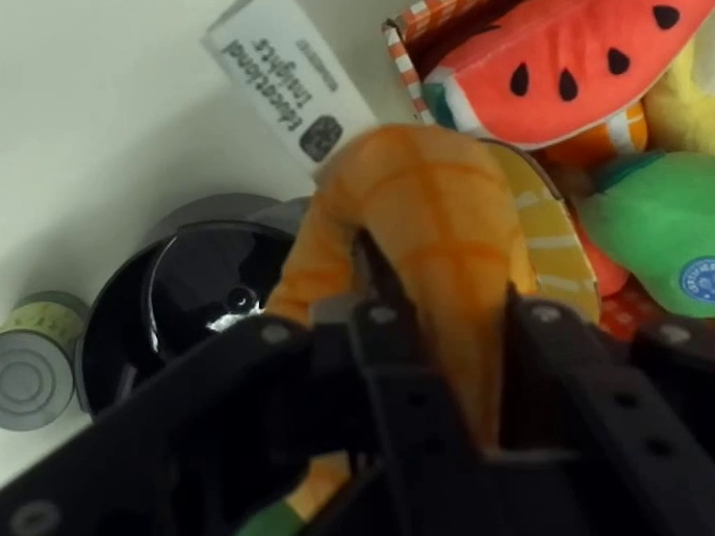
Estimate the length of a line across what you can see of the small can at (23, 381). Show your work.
True size ≈ 6.1 cm
Edges: (17, 430), (34, 294)
Size in pixels = √((34 − 17)² + (430 − 294)²) = 137 px
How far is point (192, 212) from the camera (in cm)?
35.0
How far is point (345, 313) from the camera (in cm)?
13.9
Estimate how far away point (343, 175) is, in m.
0.163
